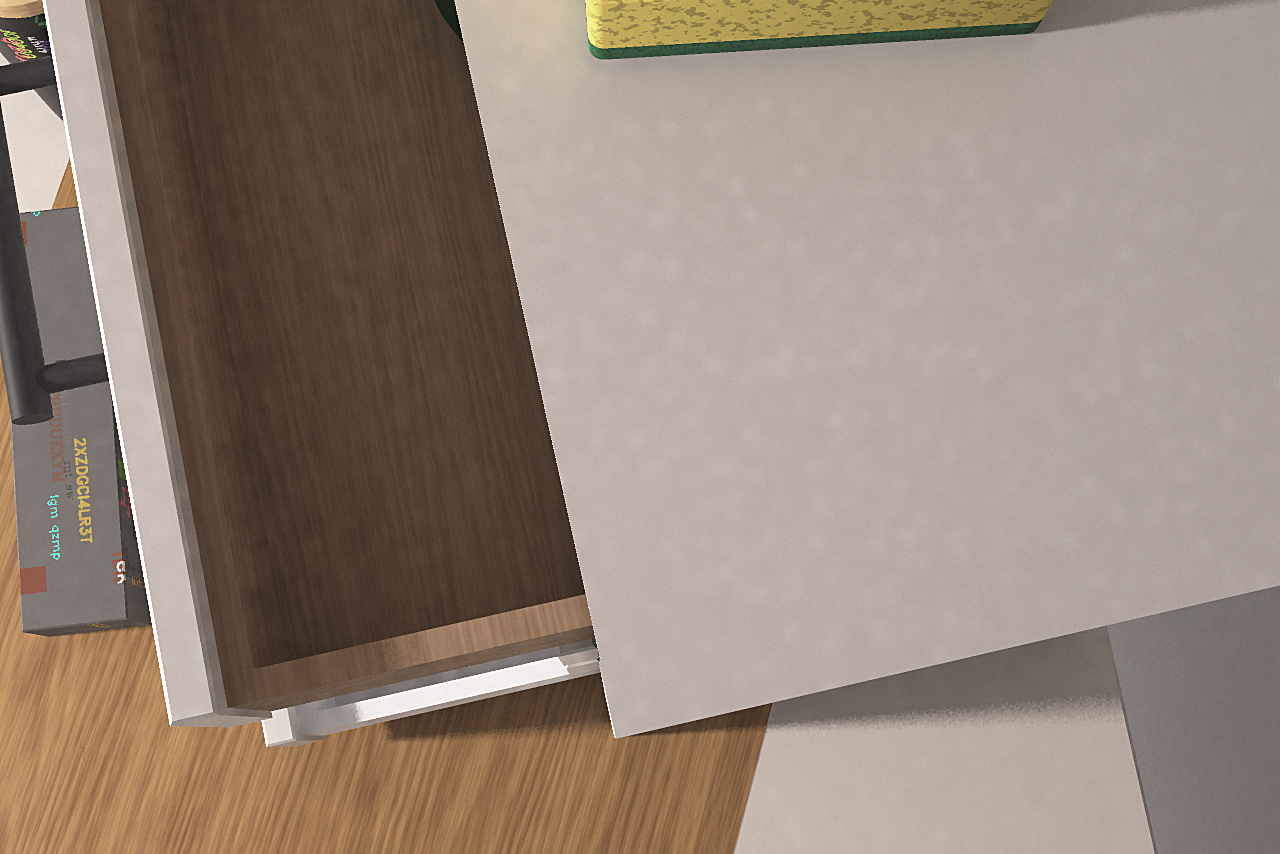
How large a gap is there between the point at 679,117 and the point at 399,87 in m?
0.125

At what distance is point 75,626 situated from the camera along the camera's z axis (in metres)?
0.733

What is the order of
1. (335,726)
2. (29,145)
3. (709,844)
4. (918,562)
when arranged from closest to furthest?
(918,562) → (335,726) → (709,844) → (29,145)

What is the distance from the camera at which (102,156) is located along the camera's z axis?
1.431 feet

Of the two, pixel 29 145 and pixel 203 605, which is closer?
pixel 203 605

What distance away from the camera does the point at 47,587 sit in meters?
0.732

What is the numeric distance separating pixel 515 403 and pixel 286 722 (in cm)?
24.3

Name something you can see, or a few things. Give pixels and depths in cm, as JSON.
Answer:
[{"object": "box", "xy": [72, 461], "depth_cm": 74.2}]

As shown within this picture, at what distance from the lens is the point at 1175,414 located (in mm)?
408

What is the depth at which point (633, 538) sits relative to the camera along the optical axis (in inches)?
15.77

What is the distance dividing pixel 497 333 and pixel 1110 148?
0.181 m

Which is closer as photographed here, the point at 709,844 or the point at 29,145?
the point at 709,844

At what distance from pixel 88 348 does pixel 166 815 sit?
0.690ft

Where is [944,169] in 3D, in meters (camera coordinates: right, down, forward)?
(0.075, -0.064, 0.418)

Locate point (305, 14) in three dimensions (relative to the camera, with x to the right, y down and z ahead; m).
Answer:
(-0.102, -0.125, 0.514)

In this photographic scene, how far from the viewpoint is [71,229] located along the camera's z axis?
76.1 cm

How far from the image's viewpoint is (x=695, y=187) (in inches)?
16.39

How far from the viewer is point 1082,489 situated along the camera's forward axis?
40.4 cm
